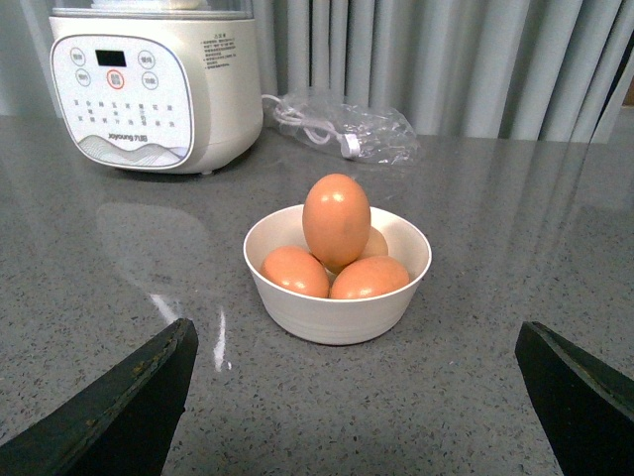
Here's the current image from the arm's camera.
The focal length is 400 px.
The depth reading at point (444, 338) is 246 millimetres.
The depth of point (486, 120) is 641 millimetres.
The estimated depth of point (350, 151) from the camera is 518 millimetres.
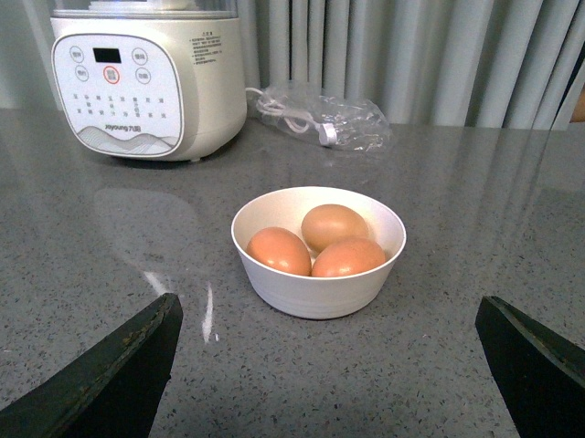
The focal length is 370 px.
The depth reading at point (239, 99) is 501 millimetres.
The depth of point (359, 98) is 635 millimetres.
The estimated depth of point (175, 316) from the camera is 96 millimetres.
